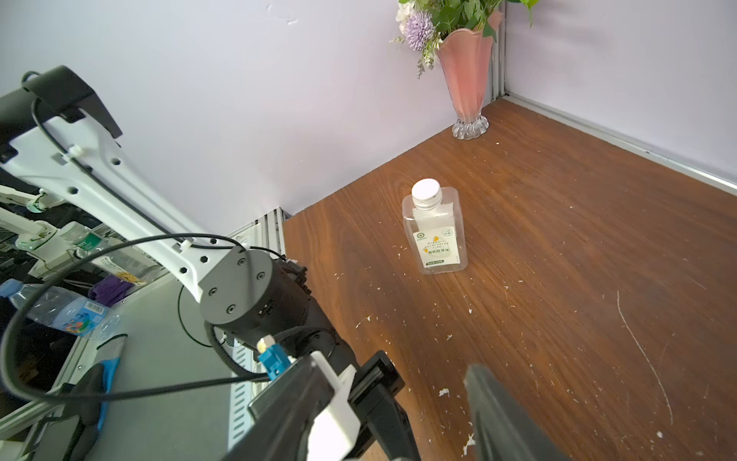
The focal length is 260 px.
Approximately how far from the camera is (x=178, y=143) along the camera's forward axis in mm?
551

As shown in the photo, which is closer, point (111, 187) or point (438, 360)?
point (111, 187)

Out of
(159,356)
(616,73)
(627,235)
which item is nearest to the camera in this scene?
(627,235)

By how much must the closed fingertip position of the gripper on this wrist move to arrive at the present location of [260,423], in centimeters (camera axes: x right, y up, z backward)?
(-3.1, 0.6, 3.1)

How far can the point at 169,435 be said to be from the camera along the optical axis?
419 millimetres

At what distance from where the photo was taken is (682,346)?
0.296 metres

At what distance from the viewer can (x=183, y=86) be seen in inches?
19.67

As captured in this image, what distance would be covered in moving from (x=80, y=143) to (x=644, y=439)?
591 millimetres

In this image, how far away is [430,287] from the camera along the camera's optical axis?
438mm

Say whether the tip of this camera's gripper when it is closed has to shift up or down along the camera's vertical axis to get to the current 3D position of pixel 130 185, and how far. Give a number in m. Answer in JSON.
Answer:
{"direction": "up", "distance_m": 0.092}

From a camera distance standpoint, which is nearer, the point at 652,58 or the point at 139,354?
the point at 652,58

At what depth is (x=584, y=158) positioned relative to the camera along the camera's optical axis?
1.667 ft

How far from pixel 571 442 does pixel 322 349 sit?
0.934ft

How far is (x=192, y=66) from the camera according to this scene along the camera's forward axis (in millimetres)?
488

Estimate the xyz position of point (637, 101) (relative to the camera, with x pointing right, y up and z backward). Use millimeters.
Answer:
(460, 220, -462)

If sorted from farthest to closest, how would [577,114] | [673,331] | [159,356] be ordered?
1. [577,114]
2. [159,356]
3. [673,331]

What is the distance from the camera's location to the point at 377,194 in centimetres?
64.0

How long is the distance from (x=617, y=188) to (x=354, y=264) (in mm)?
485

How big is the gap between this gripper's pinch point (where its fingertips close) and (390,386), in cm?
14.4

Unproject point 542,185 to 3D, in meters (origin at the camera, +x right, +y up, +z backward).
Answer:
(0.311, 0.084, -0.499)

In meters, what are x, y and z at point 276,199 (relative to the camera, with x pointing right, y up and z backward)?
(-0.282, 0.084, -0.695)

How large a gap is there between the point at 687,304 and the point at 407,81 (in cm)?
61.7

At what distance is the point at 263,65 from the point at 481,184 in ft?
1.662

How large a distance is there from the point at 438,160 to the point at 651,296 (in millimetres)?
450

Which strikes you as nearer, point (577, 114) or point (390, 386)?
point (390, 386)

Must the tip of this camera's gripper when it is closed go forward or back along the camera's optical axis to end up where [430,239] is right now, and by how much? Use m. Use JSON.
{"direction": "forward", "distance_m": 0.284}

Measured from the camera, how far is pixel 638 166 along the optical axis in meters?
0.458
